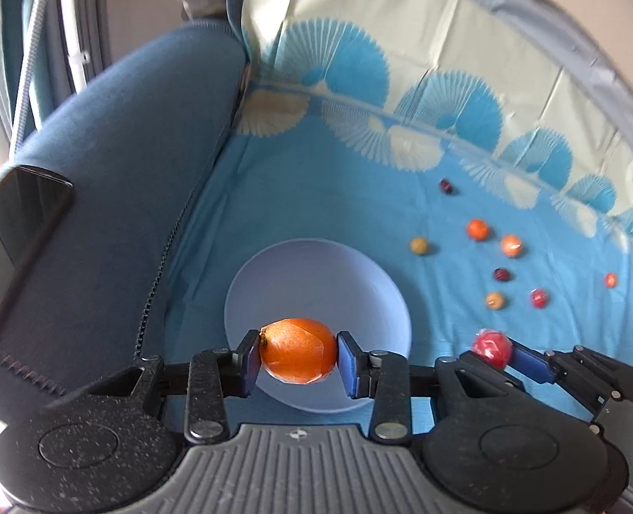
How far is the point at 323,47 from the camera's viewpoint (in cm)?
50.0

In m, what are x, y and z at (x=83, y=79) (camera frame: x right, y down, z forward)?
(-0.508, -0.399, 0.468)

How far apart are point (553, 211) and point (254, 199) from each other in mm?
711

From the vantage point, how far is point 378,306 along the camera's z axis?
355mm

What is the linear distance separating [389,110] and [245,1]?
36.8cm

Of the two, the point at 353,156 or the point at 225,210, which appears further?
the point at 353,156

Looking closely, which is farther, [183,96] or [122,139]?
[183,96]

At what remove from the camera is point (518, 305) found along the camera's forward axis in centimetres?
42.4

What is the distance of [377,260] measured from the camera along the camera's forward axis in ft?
1.36

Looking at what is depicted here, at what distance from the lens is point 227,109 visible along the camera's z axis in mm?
456

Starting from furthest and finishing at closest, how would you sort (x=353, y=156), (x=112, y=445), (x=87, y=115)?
1. (x=353, y=156)
2. (x=87, y=115)
3. (x=112, y=445)

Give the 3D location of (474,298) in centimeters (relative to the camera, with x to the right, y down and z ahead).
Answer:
(22.9, 5.8, 41.2)

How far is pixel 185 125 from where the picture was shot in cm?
32.7

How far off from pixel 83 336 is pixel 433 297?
390mm

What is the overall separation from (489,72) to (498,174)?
23.8 centimetres

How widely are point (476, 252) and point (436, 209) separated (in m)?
0.10

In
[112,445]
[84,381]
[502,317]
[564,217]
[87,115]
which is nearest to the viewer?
[112,445]

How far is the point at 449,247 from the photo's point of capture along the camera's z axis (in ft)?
1.51

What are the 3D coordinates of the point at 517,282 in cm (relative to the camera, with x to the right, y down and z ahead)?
(34.0, 4.1, 45.2)

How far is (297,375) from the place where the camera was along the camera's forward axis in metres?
0.12

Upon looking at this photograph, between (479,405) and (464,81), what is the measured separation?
2.238 feet

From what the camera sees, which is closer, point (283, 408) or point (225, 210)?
point (283, 408)

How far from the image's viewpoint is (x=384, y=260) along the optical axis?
0.42m
